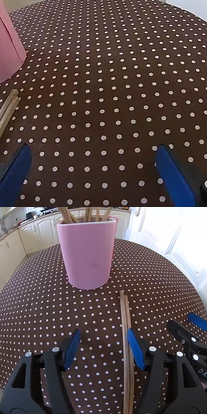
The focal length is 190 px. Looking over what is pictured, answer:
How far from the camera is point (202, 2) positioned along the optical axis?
40.5 cm

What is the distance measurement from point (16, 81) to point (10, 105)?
3.8 cm

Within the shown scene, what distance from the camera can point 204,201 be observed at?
6.5cm

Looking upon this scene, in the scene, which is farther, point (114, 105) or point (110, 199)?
point (114, 105)

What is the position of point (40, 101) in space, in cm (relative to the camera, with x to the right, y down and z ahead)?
(-5.8, -0.2, 17.4)

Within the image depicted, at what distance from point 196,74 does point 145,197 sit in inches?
4.70

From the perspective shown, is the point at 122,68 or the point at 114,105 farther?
the point at 122,68

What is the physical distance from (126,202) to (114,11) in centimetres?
25.1

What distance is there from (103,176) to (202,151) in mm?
71

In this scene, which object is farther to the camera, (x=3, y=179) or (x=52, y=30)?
(x=52, y=30)

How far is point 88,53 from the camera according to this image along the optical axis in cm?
20.8

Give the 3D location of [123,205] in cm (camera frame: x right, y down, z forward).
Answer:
(1.3, 6.4, 10.9)

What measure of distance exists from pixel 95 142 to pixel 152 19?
0.602 ft

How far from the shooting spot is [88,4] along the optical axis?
298 millimetres

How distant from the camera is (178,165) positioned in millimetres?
89

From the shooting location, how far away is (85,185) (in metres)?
0.121

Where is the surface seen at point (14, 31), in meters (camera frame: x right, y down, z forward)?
(-0.103, -0.083, 0.197)

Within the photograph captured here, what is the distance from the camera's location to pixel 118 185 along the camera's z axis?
119 mm

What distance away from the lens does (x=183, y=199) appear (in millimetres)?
76

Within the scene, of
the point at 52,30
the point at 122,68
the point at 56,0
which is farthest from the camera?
the point at 56,0

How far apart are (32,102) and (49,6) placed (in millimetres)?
242

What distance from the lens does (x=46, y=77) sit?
0.193 meters

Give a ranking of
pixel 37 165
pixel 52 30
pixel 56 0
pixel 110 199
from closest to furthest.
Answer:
pixel 110 199 → pixel 37 165 → pixel 52 30 → pixel 56 0
